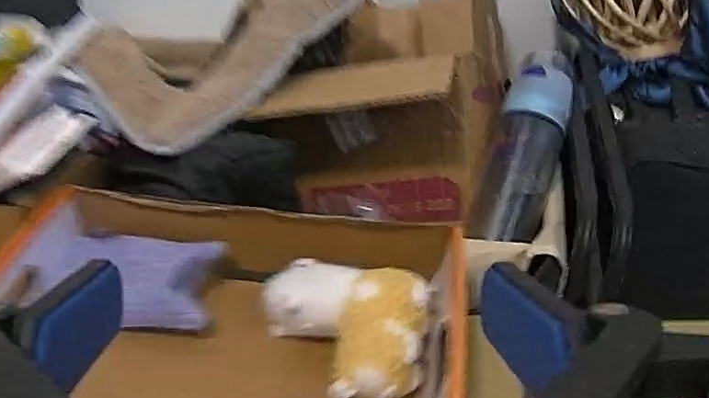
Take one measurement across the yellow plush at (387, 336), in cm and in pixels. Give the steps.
Actual size: about 5.6 cm
Edges: (338, 331), (422, 340)
Size in the image = sqrt((422 - 338)^2 + (340 - 331)^2) = 84 px
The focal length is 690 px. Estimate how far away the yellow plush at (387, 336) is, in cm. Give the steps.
Depth = focal length * actual size / size in the image = 690 * 5.6 / 84 = 46.0 cm
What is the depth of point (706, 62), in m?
0.758
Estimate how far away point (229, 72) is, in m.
0.687
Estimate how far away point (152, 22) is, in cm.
112.2
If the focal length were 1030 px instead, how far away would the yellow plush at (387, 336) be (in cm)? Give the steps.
Depth = focal length * actual size / size in the image = 1030 * 5.6 / 84 = 68.7 cm
